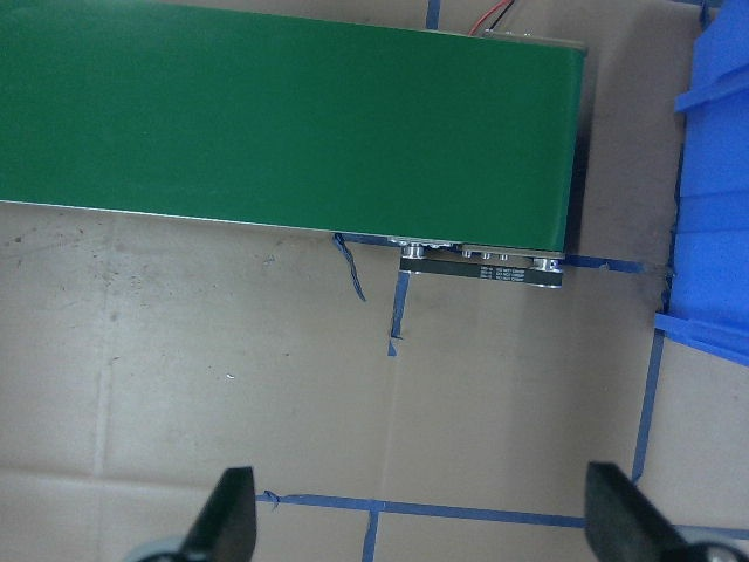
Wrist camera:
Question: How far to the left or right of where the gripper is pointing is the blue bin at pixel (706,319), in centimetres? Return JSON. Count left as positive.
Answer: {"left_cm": -24.6}

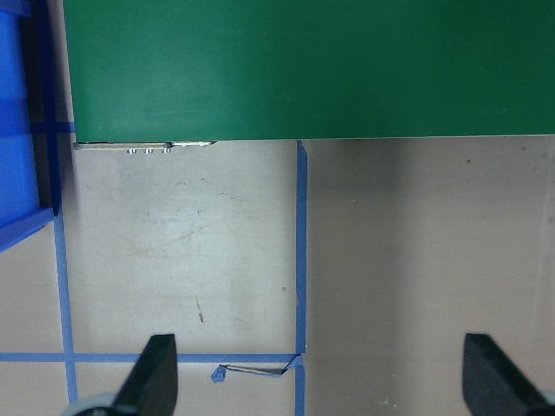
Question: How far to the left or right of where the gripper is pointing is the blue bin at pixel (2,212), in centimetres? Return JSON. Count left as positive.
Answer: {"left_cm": 25.2}

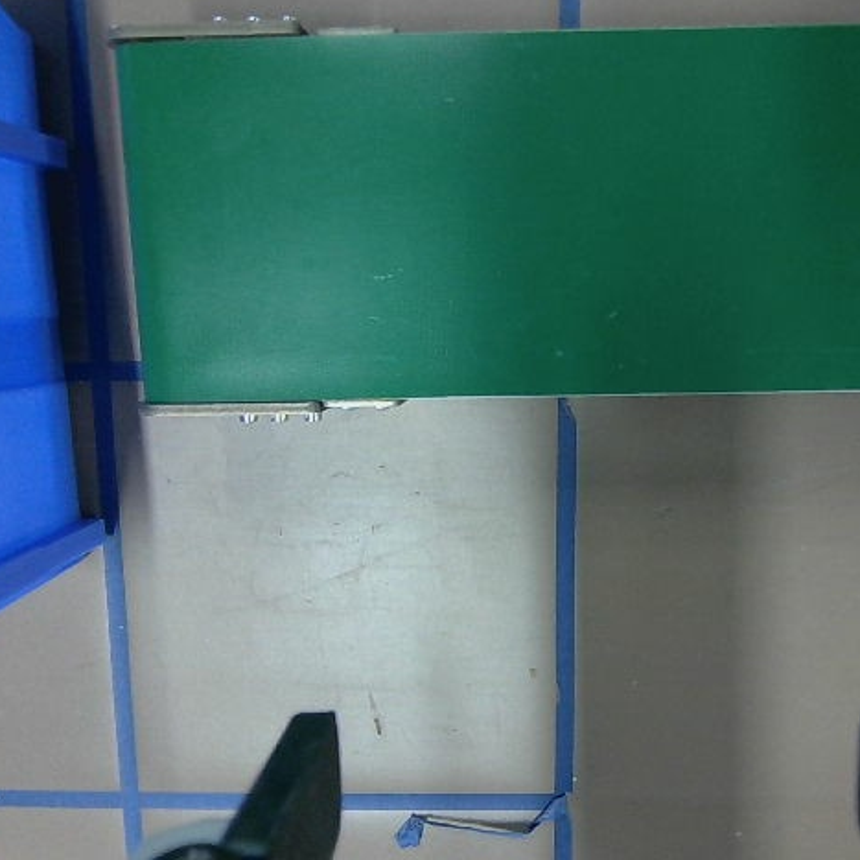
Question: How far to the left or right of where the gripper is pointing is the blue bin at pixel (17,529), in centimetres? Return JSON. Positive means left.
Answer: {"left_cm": 25.3}

